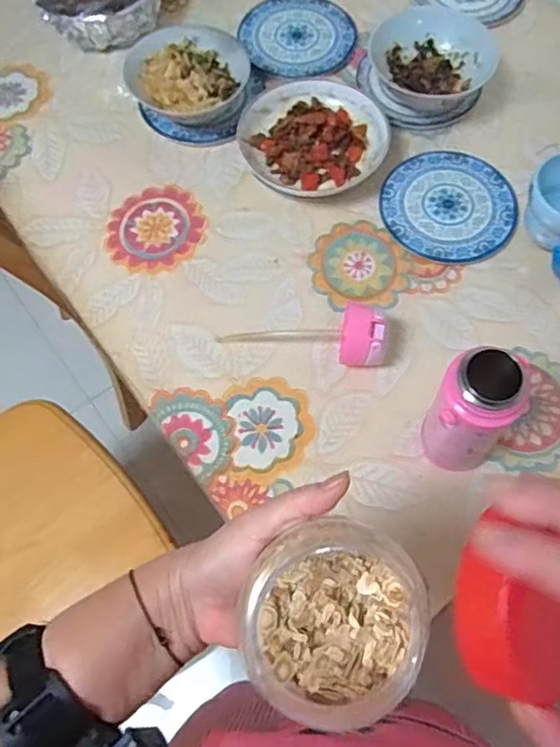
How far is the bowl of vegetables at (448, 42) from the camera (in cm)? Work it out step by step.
Endpoints: (368, 55), (499, 55)
Real size ≈ 16.9 cm
Apparent size = 499 − 368 = 131 px
Focal length ≈ 570 px
Distance = focal length × real size / apparent size = 570 × 16.9 / 131 = 73.5 cm
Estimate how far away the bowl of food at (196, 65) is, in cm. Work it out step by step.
Endpoints: (123, 76), (250, 76)
Real size ≈ 16.4 cm
Apparent size = 250 − 123 = 127 px
Distance = focal length × real size / apparent size = 570 × 16.4 / 127 = 73.6 cm
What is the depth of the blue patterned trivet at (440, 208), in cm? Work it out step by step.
Endpoints: (378, 206), (518, 206)
Real size ≈ 17.1 cm
Apparent size = 518 − 378 = 140 px
Distance = focal length × real size / apparent size = 570 × 17.1 / 140 = 69.6 cm
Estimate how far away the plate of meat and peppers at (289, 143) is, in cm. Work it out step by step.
Endpoints: (235, 137), (391, 137)
Real size ≈ 19.5 cm
Apparent size = 391 − 235 = 156 px
Distance = focal length × real size / apparent size = 570 × 19.5 / 156 = 71.2 cm
